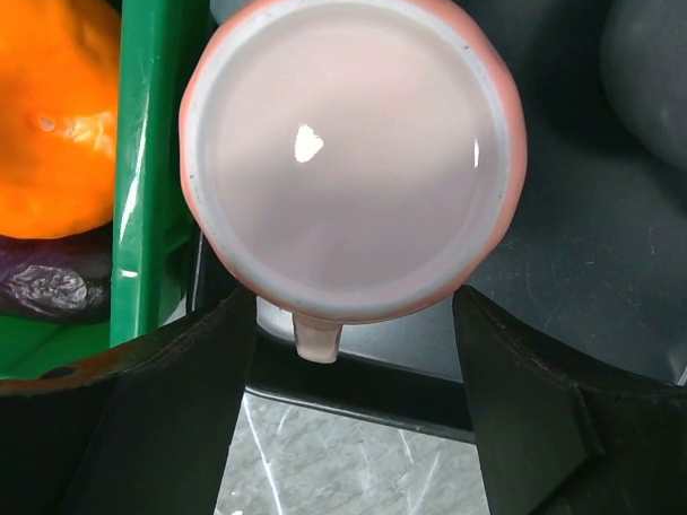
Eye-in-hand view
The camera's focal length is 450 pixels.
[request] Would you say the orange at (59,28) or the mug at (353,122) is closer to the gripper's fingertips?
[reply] The mug
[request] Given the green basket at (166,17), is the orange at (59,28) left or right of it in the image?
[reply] Left
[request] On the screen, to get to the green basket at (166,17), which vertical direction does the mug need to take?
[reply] Up
